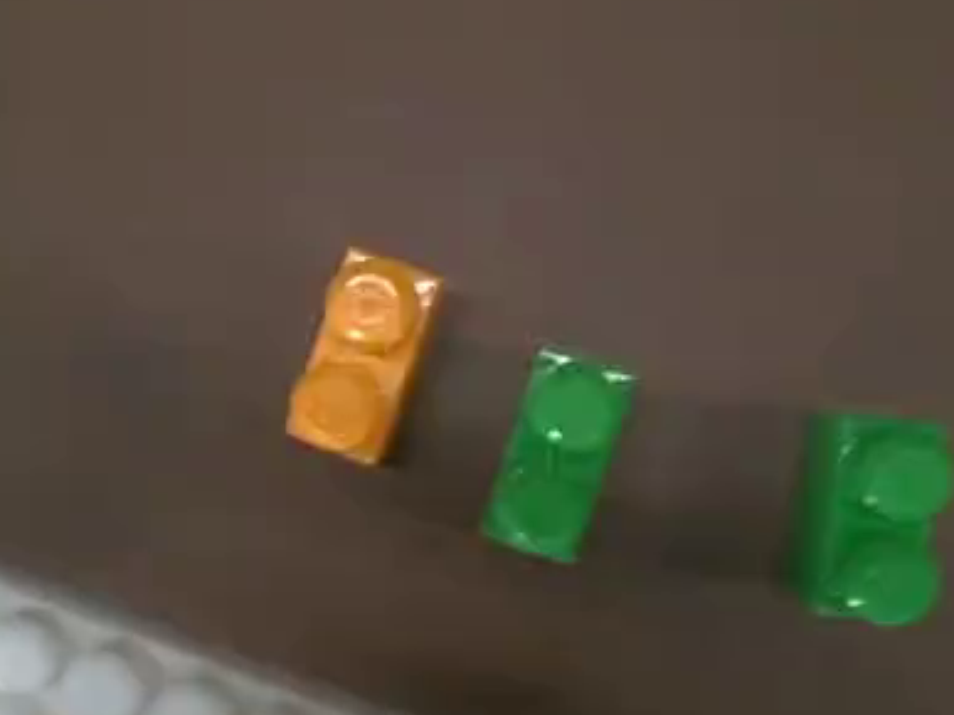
Q1. What's the minimum gripper opening that fits around the orange block at (361, 358)? In meters, please. Format: JSON
A1. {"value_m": 0.03}

Q2. Figure out the length of the orange block at (361, 358). In meters, please. Format: JSON
A2. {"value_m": 0.06}

